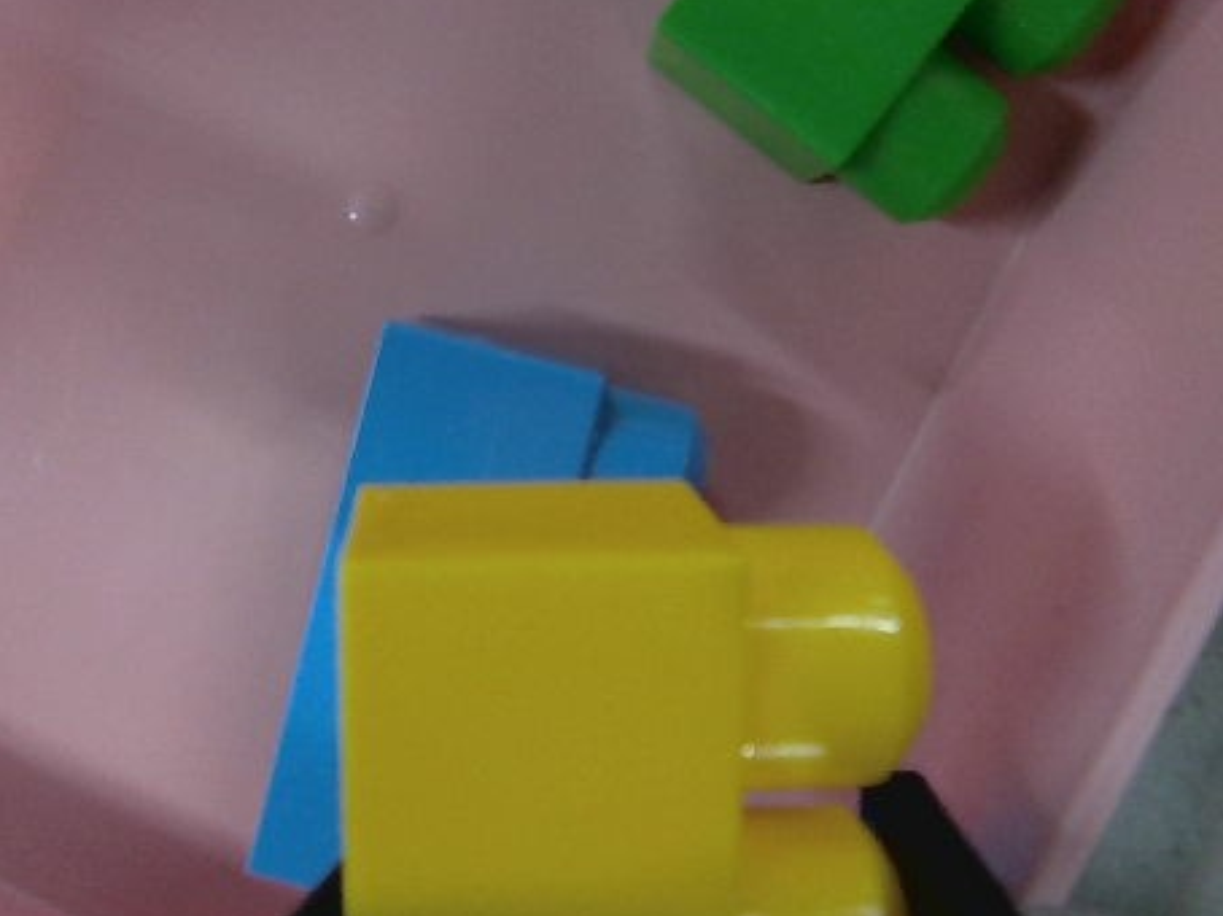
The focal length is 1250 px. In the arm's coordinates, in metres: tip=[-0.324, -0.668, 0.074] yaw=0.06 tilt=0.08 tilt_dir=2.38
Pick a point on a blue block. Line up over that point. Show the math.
Blue block: at (456, 405)
Where the gripper would land: (658, 823)
Offset right in the picture ≈ -0.032 m
Offset up in the picture ≈ 0.051 m
Picture right, in the arm's axes = (cos(yaw), sin(yaw)) = (cos(0.06), sin(0.06)) = (0.998, 0.060)
Picture up, in the arm's axes = (-sin(yaw), cos(yaw)) = (-0.060, 0.998)
Move = offset right × picture right + offset up × picture up = -0.032 × (0.998, 0.060) + 0.051 × (-0.060, 0.998) = (-0.035, 0.049) m
New position = tip + move = (-0.324, -0.668) + (-0.035, 0.049) = (-0.359, -0.619) m
Distance to move = √((-0.035)² + 0.049²) = 0.060 m
Lined up before the move (within 0.02 m)? 0.060 ≥ 0.02, so no
